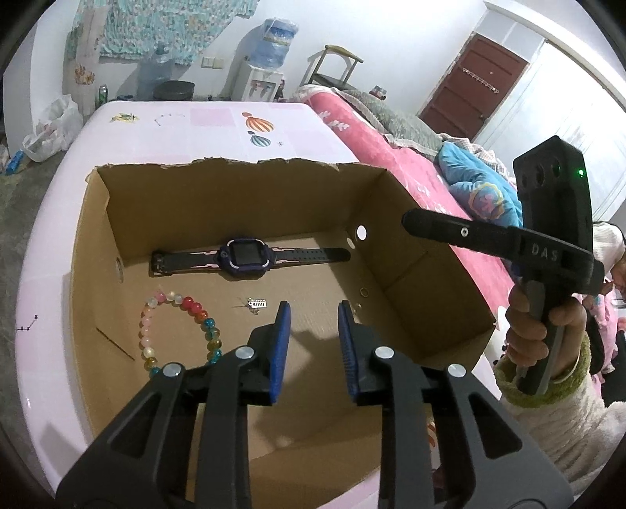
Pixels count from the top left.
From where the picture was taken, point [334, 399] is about 19cm away.
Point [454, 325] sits 21cm from the camera.
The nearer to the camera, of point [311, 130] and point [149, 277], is point [149, 277].
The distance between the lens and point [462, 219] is 13cm.
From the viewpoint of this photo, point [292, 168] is 21cm away.
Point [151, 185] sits 15cm from the camera.
